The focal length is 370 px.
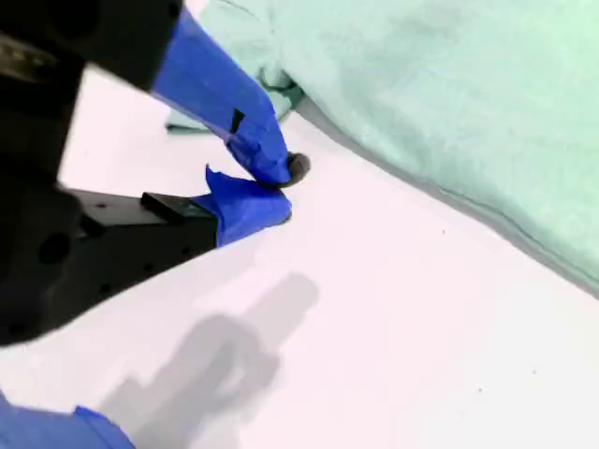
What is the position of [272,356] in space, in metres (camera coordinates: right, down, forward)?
(-0.011, 0.047, 0.136)

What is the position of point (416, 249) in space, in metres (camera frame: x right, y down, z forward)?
(0.041, 0.007, 0.133)

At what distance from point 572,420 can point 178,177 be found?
18.6 centimetres

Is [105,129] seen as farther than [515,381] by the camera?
Yes

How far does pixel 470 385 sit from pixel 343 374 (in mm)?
39

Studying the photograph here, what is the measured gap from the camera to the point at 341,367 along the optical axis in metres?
0.12

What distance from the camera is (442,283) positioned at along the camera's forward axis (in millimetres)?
125

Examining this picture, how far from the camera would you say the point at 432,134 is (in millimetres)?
143

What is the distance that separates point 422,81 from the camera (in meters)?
0.15

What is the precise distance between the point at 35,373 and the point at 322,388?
143 millimetres

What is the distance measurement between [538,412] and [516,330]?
22 mm

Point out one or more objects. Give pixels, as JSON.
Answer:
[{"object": "bunched sleeve", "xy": [235, 116]}]

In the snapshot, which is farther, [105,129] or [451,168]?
[105,129]

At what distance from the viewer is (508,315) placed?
0.11 metres

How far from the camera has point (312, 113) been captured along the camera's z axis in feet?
0.59

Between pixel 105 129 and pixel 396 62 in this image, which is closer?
pixel 396 62

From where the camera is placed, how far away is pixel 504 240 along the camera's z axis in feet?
0.40

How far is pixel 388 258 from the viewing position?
5.35 inches
